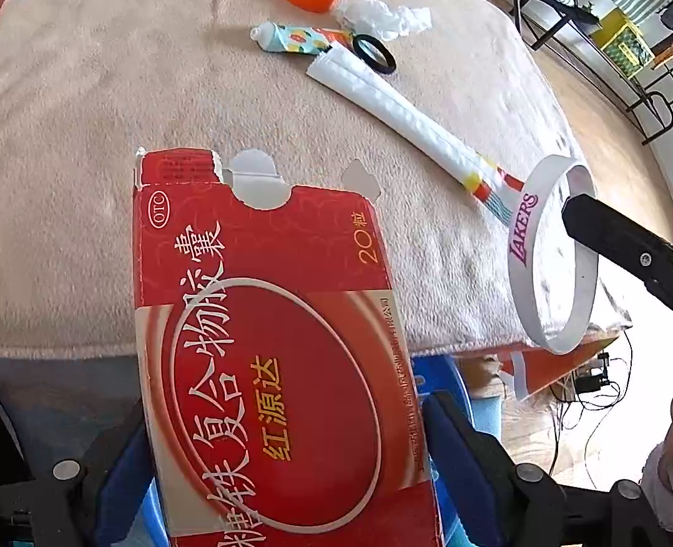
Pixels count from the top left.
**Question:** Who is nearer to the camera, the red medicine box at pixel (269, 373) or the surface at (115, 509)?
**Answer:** surface at (115, 509)

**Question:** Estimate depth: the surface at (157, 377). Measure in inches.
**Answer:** 3.3

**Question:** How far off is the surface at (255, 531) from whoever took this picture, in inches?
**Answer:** 3.0

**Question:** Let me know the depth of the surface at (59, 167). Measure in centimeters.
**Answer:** 15.4

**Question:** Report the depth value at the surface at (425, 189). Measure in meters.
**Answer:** 0.258

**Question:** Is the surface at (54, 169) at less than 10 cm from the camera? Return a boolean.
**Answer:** false

